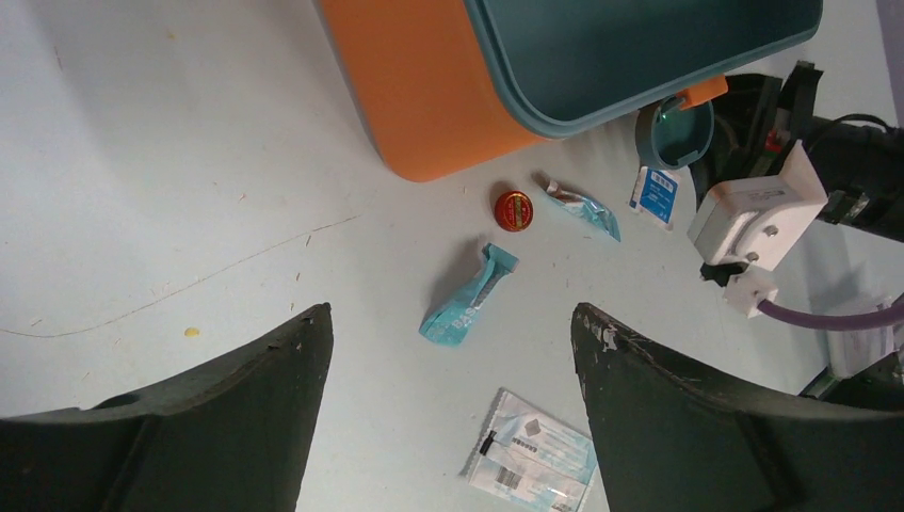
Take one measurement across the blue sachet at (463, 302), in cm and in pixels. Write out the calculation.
Real span ≈ 6.9 cm
Opposite edges: (435, 343), (501, 250)
Apparent span = √((501 - 435)² + (343 - 250)²) = 114 px
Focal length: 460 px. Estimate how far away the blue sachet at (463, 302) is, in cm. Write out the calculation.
Depth = focal length × real span / apparent span = 460 × 6.9 / 114 = 27.8 cm
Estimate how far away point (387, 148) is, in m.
0.243
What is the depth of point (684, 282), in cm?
37.9
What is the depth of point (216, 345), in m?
0.219
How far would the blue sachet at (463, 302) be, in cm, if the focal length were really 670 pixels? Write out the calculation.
Depth = focal length × real span / apparent span = 670 × 6.9 / 114 = 40.6 cm
